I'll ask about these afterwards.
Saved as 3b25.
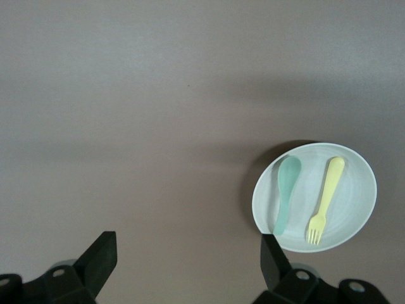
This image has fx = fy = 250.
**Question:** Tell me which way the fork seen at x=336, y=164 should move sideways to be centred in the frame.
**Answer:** left

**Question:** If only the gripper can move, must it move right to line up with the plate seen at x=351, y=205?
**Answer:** yes

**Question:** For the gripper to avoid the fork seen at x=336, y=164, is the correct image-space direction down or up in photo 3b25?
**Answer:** down

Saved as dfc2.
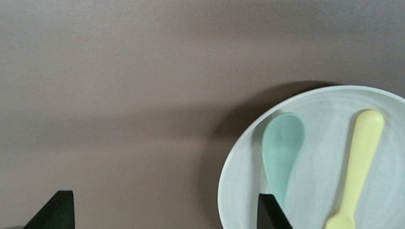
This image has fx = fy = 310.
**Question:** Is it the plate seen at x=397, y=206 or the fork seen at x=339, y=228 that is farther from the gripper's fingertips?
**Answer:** the plate

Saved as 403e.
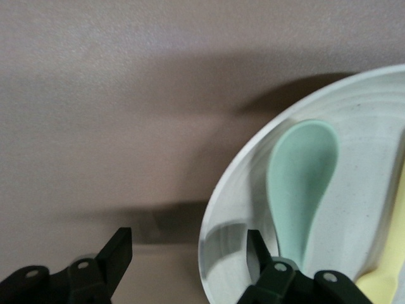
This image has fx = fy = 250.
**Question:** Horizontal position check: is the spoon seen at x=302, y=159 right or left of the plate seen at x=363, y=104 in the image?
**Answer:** left

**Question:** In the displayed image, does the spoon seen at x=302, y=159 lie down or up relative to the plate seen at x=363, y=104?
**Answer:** down

